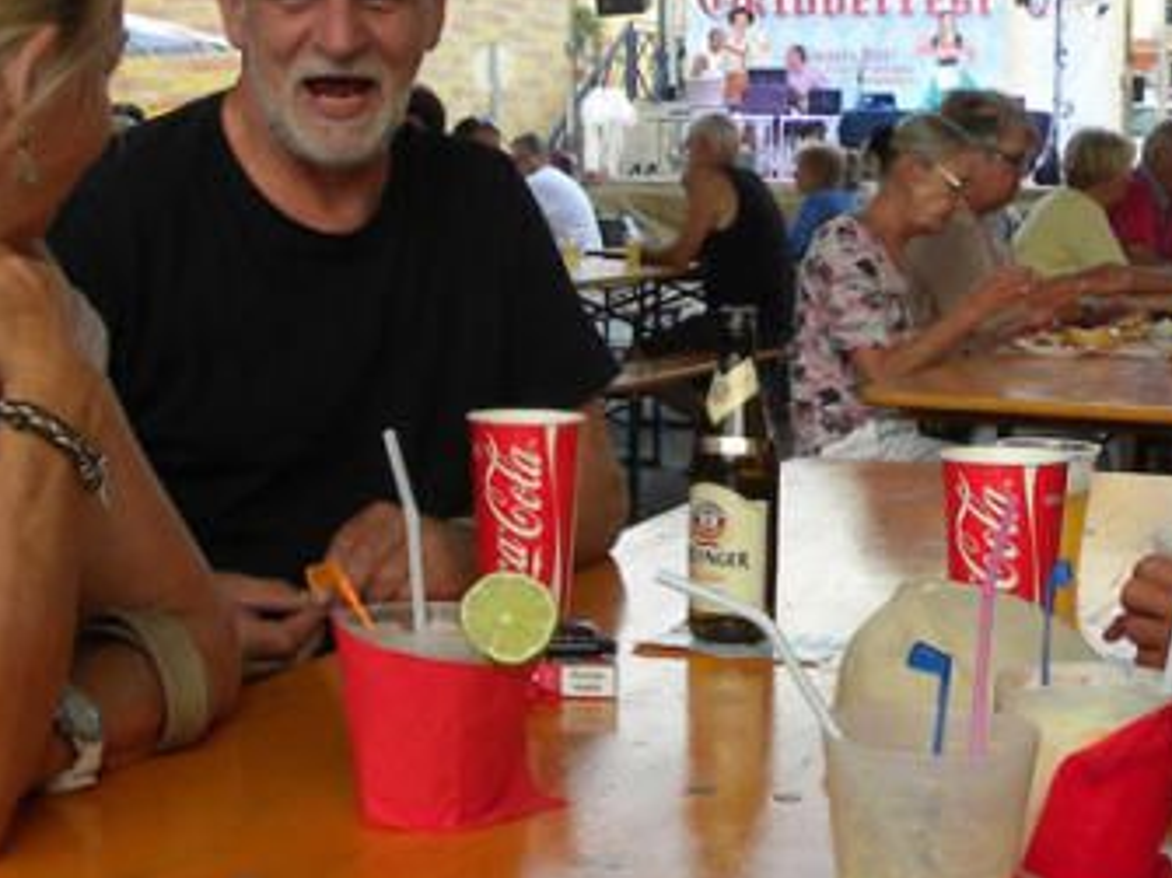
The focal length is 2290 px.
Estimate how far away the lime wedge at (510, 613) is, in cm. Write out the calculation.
Edge pixels: (458, 619), (560, 619)
Actual size ≈ 7.0 cm
Size in the image = 560 - 458 = 102 px
Distance from the camera = focal length · actual size / size in the image = 2290 · 7.0 / 102 = 157.2 cm
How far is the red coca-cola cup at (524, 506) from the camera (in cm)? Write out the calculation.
Edge pixels: (553, 408), (553, 604)
Actual size ≈ 16.4 cm
Size in the image = 604 - 408 = 196 px
Distance from the camera = focal length · actual size / size in the image = 2290 · 16.4 / 196 = 191.6 cm
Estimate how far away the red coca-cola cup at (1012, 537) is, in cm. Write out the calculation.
Edge pixels: (1004, 443), (1004, 596)
Actual size ≈ 13.0 cm
Size in the image = 596 - 443 = 153 px
Distance from the camera = focal length · actual size / size in the image = 2290 · 13.0 / 153 = 194.6 cm
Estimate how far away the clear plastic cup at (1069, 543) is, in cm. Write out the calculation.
Edge pixels: (1021, 435), (1076, 622)
Actual size ≈ 19.8 cm
Size in the image = √((1076 - 1021)² + (622 - 435)²) = 195 px
Distance from the camera = focal length · actual size / size in the image = 2290 · 19.8 / 195 = 232.5 cm
